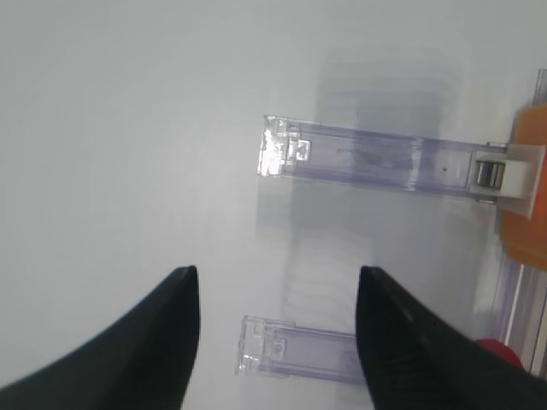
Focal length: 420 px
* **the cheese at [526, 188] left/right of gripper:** right
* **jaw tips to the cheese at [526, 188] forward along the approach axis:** 0.105 metres
